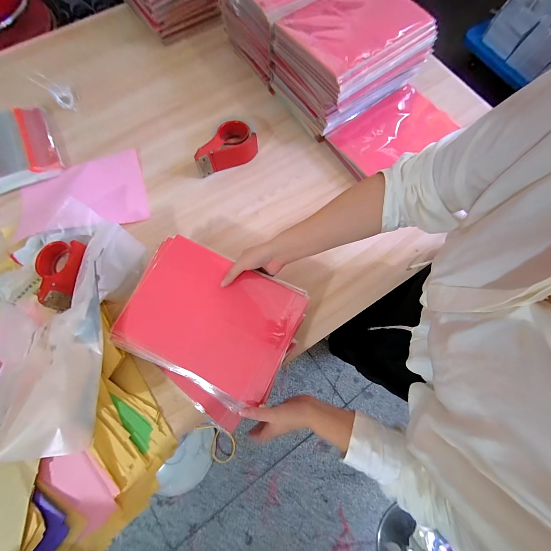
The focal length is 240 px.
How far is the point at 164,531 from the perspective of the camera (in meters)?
1.05

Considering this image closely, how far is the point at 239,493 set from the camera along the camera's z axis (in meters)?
1.09

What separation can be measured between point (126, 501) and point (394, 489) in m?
0.45

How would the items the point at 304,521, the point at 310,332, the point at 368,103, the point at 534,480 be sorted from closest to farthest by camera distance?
the point at 534,480 < the point at 310,332 < the point at 368,103 < the point at 304,521

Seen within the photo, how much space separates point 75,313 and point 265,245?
343 mm

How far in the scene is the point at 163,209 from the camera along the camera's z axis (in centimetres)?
58.7

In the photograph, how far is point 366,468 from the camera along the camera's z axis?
0.34 meters

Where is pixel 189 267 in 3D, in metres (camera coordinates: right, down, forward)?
(-0.167, -0.015, 0.466)

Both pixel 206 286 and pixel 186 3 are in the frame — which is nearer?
pixel 206 286

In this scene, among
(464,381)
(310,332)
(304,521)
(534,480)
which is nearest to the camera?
(534,480)

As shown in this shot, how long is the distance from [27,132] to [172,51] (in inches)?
18.73

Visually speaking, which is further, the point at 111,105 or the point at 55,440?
the point at 111,105

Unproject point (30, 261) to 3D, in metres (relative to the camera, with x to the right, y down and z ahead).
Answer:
(-0.528, -0.029, 0.515)

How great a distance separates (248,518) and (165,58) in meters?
1.80

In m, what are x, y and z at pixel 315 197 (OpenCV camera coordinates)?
(0.099, -0.195, 0.593)

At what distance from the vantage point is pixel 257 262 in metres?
0.43

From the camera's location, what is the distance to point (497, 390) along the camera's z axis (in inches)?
7.74

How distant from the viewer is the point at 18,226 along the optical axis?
0.58 metres

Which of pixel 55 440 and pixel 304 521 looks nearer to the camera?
pixel 55 440

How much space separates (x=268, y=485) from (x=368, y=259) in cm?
116.9

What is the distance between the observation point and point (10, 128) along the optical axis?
63.6cm

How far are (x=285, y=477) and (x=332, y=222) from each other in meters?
1.25

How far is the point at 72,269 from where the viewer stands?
50.6cm
